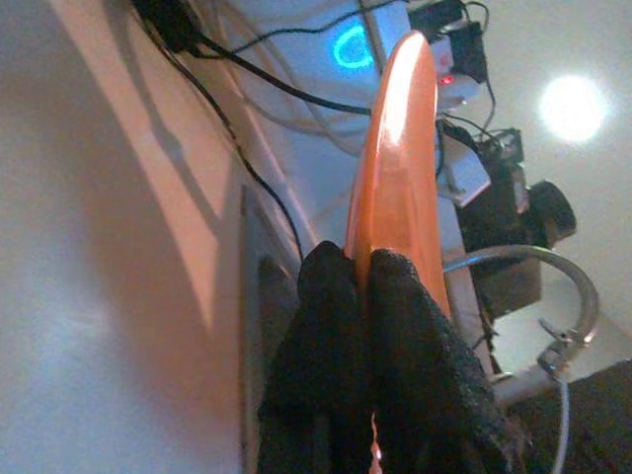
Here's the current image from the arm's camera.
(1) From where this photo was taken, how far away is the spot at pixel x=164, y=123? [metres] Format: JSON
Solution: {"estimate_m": 0.276}
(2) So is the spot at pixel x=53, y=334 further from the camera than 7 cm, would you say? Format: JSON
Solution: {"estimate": true}
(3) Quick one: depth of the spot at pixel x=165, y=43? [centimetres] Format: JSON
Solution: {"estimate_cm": 35.2}
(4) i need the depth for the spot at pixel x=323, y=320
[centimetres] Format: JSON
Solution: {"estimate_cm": 6.8}
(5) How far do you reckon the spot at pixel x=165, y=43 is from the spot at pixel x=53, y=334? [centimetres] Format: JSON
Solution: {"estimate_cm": 31.5}
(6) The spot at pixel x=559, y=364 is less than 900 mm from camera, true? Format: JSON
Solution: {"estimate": true}
